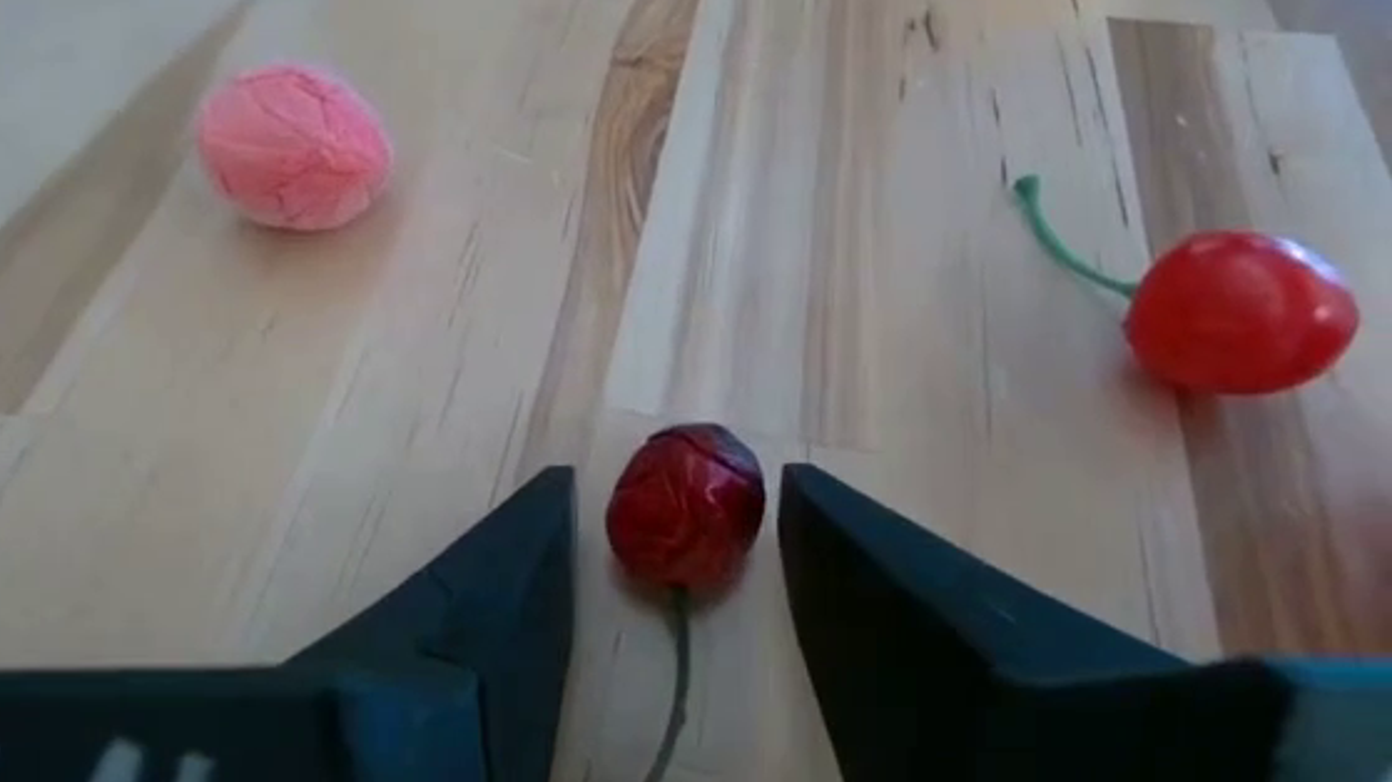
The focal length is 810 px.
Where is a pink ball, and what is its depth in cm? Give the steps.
Location: (295, 150)
Edge pixels: (237, 204), (352, 89)
Apparent span = √((352 − 237)² + (204 − 89)²) = 163 px
Real span ≈ 2.7 cm
Distance from the camera = focal length × real span ÷ apparent span = 810 × 2.7 ÷ 163 = 13.4 cm
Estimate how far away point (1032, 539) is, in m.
0.113
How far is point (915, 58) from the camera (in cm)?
16.8
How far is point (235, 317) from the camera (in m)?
0.140
